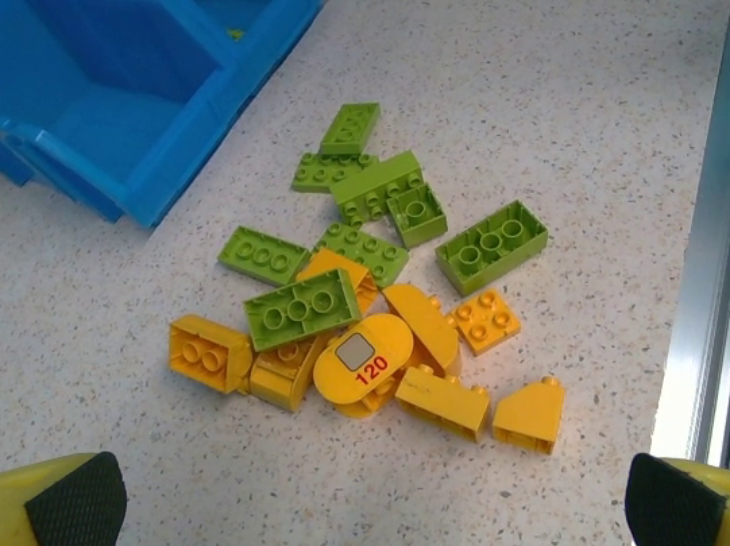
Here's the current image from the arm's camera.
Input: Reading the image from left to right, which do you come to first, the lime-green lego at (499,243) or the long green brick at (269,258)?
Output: the long green brick
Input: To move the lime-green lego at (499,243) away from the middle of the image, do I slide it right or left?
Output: right
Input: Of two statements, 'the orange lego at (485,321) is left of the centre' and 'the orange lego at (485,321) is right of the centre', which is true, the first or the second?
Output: the second
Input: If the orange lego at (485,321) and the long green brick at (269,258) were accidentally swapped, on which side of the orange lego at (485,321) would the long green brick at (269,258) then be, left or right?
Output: right
